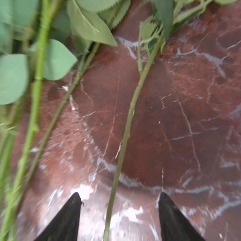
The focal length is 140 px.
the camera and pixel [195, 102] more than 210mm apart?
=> no
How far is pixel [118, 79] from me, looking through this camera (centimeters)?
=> approximately 14.0cm
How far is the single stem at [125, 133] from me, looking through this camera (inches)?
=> approximately 5.3in
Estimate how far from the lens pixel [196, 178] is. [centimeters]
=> approximately 12.8cm
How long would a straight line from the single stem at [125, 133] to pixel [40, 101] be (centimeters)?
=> approximately 9.6cm
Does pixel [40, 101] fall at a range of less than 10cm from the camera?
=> no
